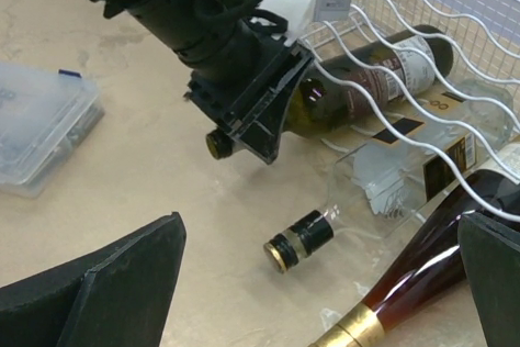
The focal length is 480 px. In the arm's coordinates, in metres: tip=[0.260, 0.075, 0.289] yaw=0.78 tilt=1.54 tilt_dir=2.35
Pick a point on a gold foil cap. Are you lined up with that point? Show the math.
Gold foil cap: pixel (357, 331)
Going straight down, the gripper lands: below the image
Offset right in the image ~ 0.032 m
Offset up in the image ~ 0.054 m
Image right, in the arm's axes = (cos(yaw), sin(yaw)) = (cos(0.78), sin(0.78)) = (0.711, 0.703)
Image up, in the arm's axes = (-sin(yaw), cos(yaw)) = (-0.703, 0.711)
Move = offset right * image right + offset up * image up = 0.032 * (0.711, 0.703) + 0.054 * (-0.703, 0.711) = (-0.015, 0.061) m
Goal = tip + move = (0.260, 0.075) + (-0.015, 0.061) = (0.245, 0.136) m
Length of the move = sqrt((-0.015)**2 + 0.061**2) = 0.063 m
Lined up (within 0.02 m)? 0.063 >= 0.02, so no
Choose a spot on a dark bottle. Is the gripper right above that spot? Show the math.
Dark bottle: pixel (328, 105)
Going straight down, the gripper lands: below the image
Offset right in the image ~ 0.013 m
Offset up in the image ~ 0.252 m
Image right, in the arm's axes = (cos(yaw), sin(yaw)) = (cos(0.78), sin(0.78)) = (0.711, 0.703)
Image up, in the arm's axes = (-sin(yaw), cos(yaw)) = (-0.703, 0.711)
Move = offset right * image right + offset up * image up = 0.013 * (0.711, 0.703) + 0.252 * (-0.703, 0.711) = (-0.168, 0.188) m
Goal = tip + move = (0.260, 0.075) + (-0.168, 0.188) = (0.092, 0.263) m
Length of the move = sqrt((-0.168)**2 + 0.188**2) = 0.252 m
Lined up (within 0.02 m)? 0.252 >= 0.02, so no
